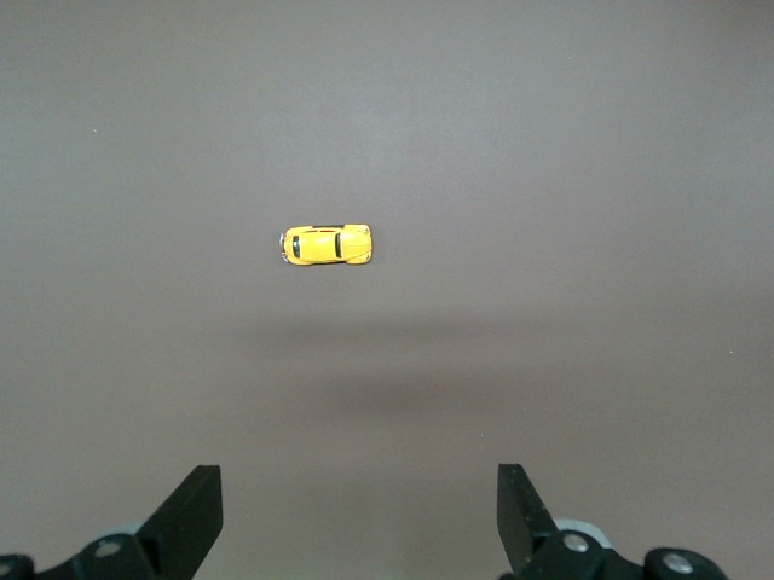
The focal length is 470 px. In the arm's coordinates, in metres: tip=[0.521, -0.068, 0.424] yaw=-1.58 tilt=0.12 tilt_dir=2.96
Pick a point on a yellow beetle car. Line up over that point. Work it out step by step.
Yellow beetle car: pixel (307, 244)
Going straight down, the gripper lands at: (389, 274)
Offset right in the image ≈ -0.094 m
Offset up in the image ≈ 0.042 m
Image right, in the arm's axes = (cos(yaw), sin(yaw)) = (cos(-1.58), sin(-1.58)) = (-0.009, -1.000)
Image up, in the arm's axes = (-sin(yaw), cos(yaw)) = (1.000, -0.009)
Move = offset right × image right + offset up × image up = -0.094 × (-0.009, -1.000) + 0.042 × (1.000, -0.009) = (0.043, 0.094) m
Goal = tip + move = (0.521, -0.068) + (0.043, 0.094) = (0.564, 0.026) m
Distance to move = √(0.043² + 0.094²) = 0.103 m
Lined up already (within 0.02 m)? 0.103 ≥ 0.02, so no
